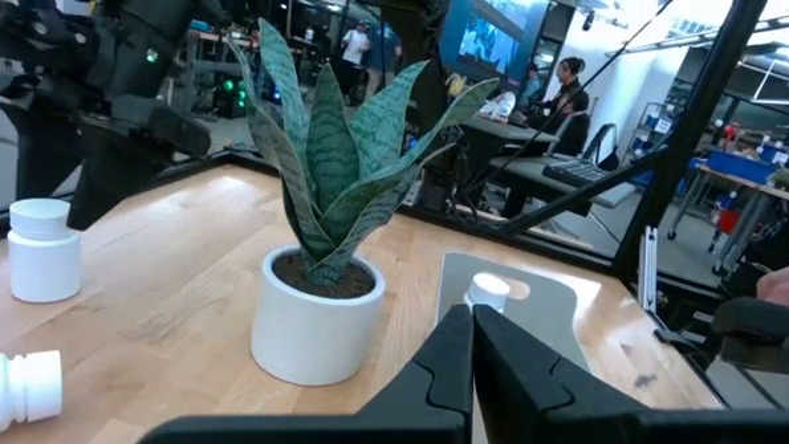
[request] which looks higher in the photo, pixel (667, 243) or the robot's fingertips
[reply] pixel (667, 243)
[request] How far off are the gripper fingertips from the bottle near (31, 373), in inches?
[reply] 10.0
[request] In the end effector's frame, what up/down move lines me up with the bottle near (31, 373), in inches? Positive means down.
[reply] 3.4
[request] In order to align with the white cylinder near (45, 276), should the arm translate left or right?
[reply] left
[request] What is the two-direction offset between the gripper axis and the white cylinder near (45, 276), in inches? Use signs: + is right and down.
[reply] (-11.6, 3.0)
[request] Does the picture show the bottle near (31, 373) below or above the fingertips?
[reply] below
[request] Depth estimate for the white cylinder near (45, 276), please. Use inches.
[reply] 12.4
